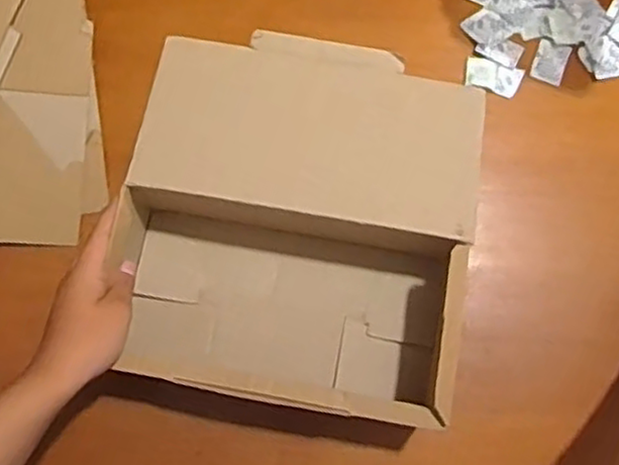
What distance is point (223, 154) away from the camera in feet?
1.77

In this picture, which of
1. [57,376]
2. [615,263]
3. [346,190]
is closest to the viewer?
[57,376]

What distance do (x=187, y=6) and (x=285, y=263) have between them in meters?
0.26

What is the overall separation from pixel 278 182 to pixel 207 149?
61 mm

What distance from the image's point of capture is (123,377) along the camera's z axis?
0.60m

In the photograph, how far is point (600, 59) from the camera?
2.114 ft

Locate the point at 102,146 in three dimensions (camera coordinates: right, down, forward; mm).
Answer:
(-187, -78, 619)

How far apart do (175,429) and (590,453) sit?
0.35 m

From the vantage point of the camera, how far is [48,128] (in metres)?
0.61

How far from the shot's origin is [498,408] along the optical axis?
23.24 inches

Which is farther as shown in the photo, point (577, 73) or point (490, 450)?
point (577, 73)

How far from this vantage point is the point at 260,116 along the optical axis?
55.3 cm

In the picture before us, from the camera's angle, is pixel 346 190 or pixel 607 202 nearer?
pixel 346 190

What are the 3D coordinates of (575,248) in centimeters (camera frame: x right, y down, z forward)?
(23.1, 1.4, 60.7)

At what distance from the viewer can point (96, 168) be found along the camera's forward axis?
616 millimetres

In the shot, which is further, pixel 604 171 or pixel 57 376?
pixel 604 171

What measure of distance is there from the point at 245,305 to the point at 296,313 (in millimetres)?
44

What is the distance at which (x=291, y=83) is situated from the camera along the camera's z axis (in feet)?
1.85

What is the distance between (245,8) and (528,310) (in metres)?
0.38

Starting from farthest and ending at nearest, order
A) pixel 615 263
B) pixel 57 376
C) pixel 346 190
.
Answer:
pixel 615 263, pixel 346 190, pixel 57 376

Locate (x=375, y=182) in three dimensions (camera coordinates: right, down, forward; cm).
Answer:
(5.1, -3.9, 54.1)

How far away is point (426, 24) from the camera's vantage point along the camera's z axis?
0.66 m

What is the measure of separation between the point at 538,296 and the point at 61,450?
0.42m
